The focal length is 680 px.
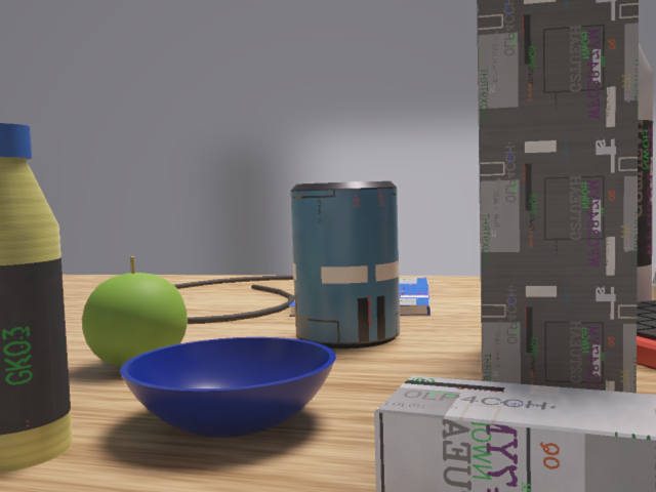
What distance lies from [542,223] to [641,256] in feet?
0.923

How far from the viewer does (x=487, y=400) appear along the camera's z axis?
8.50 inches

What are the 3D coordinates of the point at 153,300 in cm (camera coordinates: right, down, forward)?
(-10.2, 3.2, 40.0)

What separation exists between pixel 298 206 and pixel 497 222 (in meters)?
0.198

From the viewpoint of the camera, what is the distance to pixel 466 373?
1.263 ft

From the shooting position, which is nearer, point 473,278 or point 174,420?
point 174,420

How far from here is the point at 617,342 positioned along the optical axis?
0.909ft

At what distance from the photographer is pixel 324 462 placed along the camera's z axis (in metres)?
0.265

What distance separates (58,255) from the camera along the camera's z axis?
0.284 meters

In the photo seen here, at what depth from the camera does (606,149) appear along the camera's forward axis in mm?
272

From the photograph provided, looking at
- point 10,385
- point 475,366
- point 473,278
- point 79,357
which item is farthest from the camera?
point 473,278

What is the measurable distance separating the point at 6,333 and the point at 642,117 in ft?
1.485

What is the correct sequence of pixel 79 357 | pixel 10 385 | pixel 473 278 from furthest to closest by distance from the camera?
pixel 473 278 > pixel 79 357 > pixel 10 385

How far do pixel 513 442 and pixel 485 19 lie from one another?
0.555ft

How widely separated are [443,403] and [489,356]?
0.081 metres

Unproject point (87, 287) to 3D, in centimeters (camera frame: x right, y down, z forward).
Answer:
(-28.2, 4.9, 80.2)

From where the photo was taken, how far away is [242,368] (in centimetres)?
35.5

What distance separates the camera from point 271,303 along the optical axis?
64.4 centimetres

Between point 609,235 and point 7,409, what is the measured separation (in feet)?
0.808

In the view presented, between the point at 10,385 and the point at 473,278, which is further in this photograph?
the point at 473,278

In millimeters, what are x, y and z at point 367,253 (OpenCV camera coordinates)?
(26, 5, 447)

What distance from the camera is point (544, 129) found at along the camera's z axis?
0.276 metres
